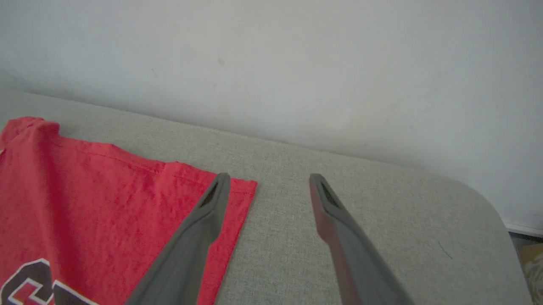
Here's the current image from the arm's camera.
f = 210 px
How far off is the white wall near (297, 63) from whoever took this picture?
10.8 inches.

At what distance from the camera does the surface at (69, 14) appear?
11.0 inches.

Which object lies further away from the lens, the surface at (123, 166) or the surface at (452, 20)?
The surface at (123, 166).

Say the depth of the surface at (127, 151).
10.5 inches.

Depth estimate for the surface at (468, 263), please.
7.7 inches.

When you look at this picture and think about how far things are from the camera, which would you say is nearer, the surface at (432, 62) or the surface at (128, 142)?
The surface at (432, 62).

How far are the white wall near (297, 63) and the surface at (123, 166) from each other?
10.0 inches.

